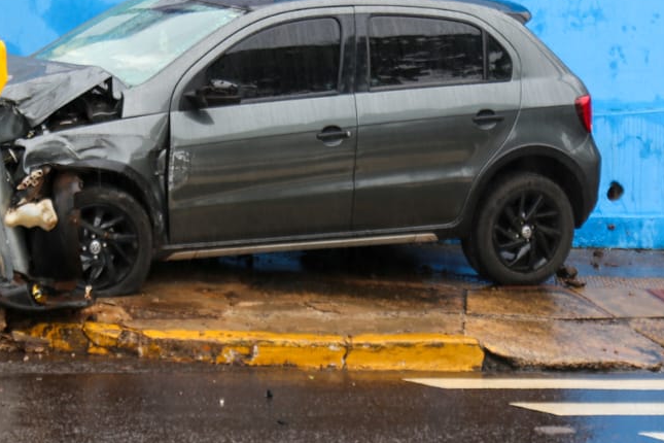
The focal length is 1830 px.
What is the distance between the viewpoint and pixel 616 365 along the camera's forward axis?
10009mm

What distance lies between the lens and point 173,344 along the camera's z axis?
9388 mm

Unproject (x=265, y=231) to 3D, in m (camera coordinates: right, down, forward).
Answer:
(-0.38, 0.06, 10.46)

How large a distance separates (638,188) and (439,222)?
3.21 metres

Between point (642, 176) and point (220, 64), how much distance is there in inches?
180

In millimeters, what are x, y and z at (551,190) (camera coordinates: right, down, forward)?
(1334, -196, 11355)

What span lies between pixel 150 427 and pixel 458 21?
4.17 metres

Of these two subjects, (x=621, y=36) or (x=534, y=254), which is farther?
(x=621, y=36)

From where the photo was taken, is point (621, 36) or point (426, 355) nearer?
point (426, 355)

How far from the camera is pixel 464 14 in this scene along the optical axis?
1107 cm

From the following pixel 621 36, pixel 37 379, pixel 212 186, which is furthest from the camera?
pixel 621 36

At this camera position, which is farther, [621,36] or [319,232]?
[621,36]

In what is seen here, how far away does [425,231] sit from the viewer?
434 inches

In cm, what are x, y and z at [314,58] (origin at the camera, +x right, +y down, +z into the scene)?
(-10, -95, 1060)

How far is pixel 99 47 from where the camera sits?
35.8 ft

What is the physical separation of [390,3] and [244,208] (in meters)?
1.57

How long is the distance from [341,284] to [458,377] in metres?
1.93

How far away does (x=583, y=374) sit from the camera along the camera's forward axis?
9803 mm

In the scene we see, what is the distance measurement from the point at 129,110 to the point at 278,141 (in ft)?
3.00

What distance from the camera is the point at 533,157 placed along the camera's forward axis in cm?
1132

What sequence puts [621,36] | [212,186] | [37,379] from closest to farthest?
[37,379]
[212,186]
[621,36]

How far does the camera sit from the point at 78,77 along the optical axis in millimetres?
10187

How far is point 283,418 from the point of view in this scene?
8.13 m
